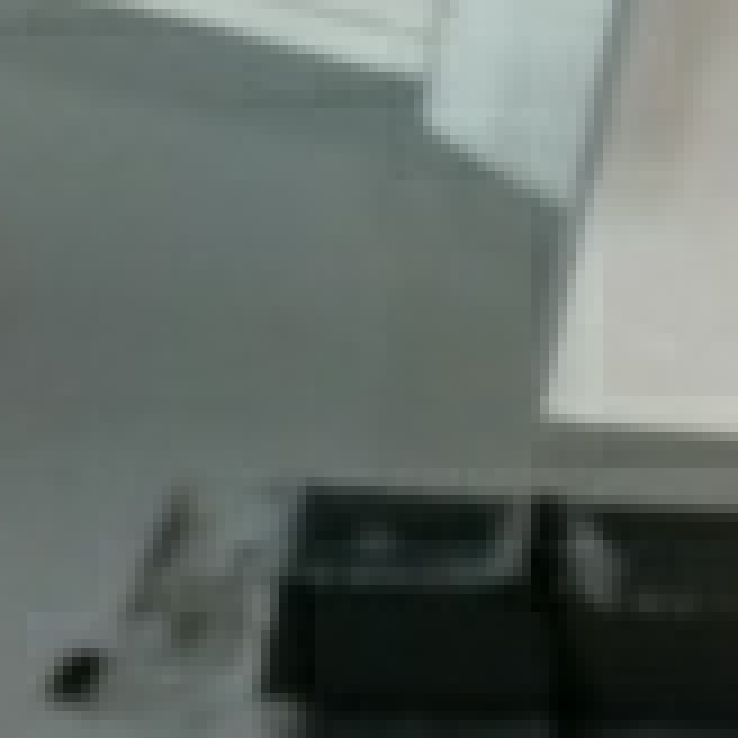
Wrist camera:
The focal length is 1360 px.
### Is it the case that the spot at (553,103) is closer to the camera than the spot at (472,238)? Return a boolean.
True

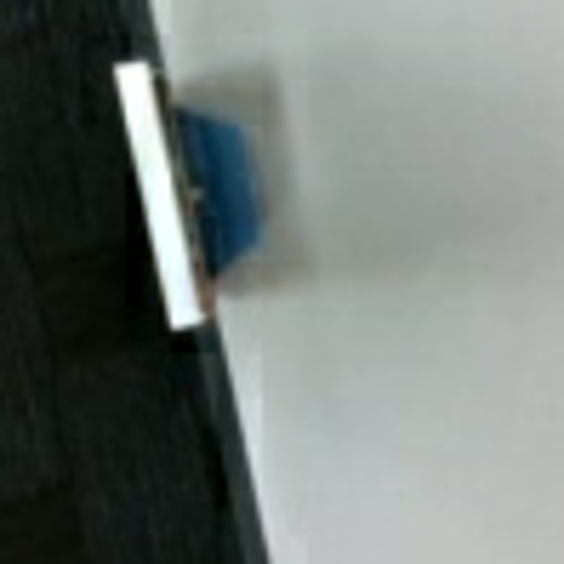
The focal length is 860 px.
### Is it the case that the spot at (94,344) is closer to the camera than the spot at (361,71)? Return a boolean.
False

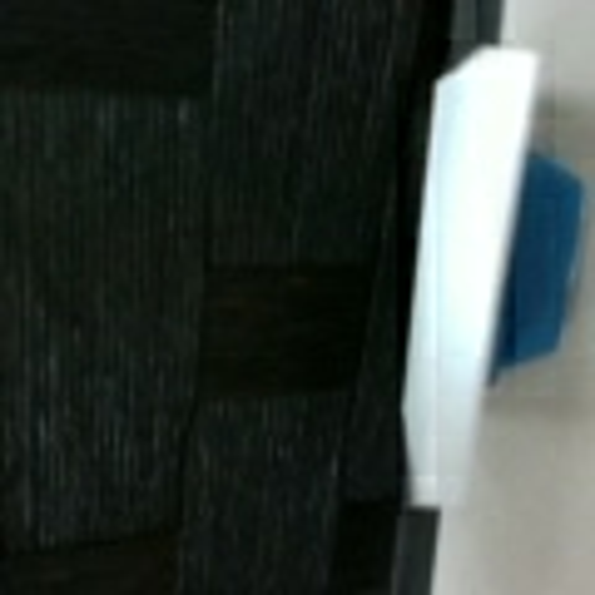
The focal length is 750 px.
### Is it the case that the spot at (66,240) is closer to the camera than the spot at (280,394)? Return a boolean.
True

